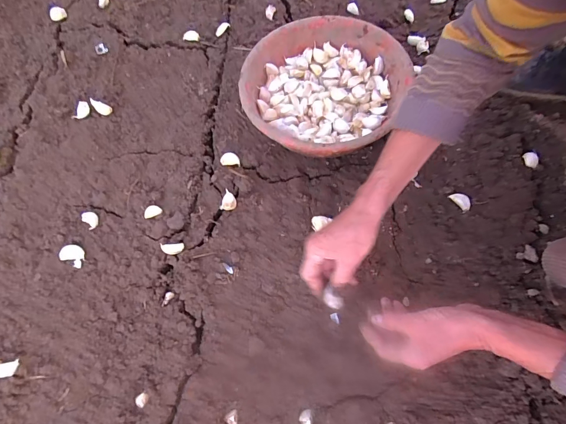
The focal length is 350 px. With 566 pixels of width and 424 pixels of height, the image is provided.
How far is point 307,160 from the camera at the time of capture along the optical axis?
2.040 feet

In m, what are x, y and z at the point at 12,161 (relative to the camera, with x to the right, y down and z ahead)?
(-0.488, -0.092, 0.625)

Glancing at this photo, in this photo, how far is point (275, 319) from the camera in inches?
20.45

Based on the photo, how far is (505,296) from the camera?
512mm

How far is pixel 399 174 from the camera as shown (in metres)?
0.404

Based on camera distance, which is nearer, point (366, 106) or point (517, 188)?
point (517, 188)

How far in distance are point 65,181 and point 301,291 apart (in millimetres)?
451

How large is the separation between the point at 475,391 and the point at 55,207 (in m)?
0.703

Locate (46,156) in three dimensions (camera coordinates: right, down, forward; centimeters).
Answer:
(-42.9, -10.1, 62.9)

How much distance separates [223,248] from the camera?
562 mm

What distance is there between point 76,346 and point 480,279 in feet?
1.971

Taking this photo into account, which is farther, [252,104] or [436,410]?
[252,104]

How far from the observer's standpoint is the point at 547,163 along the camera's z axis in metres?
0.561

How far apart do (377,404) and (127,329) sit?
0.366 m

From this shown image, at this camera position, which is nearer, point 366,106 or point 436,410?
point 436,410

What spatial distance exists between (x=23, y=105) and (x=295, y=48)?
538 millimetres

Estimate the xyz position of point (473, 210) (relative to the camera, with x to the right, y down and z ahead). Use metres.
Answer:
(0.315, -0.002, 0.577)

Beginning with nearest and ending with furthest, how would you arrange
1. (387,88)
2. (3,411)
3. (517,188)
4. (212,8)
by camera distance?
1. (3,411)
2. (517,188)
3. (387,88)
4. (212,8)

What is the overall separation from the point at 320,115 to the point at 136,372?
50.4cm

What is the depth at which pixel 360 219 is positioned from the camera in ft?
1.334

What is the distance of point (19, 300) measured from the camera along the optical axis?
0.520m

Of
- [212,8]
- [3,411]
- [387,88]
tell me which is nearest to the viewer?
[3,411]

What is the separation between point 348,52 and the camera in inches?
25.75
